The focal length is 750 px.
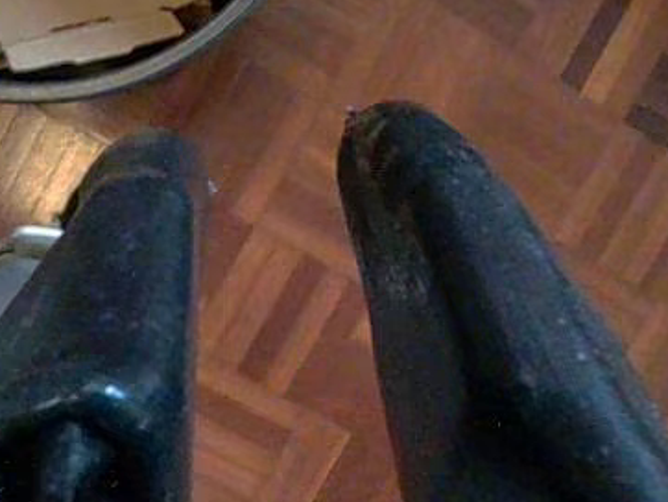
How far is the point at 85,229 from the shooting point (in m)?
0.065

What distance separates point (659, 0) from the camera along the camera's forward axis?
0.711 meters

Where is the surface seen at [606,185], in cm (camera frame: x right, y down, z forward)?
(25.5, -6.2, 72.7)

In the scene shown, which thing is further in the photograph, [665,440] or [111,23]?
[111,23]

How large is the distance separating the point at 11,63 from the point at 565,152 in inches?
19.69

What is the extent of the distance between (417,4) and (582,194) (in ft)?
0.774

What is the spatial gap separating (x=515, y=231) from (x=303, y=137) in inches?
23.80

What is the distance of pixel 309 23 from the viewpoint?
65.1 cm

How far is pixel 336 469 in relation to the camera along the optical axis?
698 millimetres

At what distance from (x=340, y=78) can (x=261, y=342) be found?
247 millimetres

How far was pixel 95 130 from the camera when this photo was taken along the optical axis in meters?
0.628

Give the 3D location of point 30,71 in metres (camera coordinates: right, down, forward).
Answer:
(-0.180, -0.107, 0.426)

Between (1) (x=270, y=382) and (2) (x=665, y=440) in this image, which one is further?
(1) (x=270, y=382)

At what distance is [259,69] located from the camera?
2.127 feet

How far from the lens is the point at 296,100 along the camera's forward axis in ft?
2.156

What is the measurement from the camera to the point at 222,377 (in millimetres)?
673

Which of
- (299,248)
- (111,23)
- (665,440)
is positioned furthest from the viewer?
(299,248)

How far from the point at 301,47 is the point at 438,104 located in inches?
5.30

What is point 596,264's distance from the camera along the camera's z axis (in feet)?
2.411

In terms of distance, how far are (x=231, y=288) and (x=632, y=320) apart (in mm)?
390

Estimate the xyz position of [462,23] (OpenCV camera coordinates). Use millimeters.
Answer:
(114, -206, 681)

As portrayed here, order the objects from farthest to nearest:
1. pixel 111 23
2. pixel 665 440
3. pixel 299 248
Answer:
pixel 299 248 > pixel 111 23 > pixel 665 440

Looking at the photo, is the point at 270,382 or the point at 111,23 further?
the point at 270,382
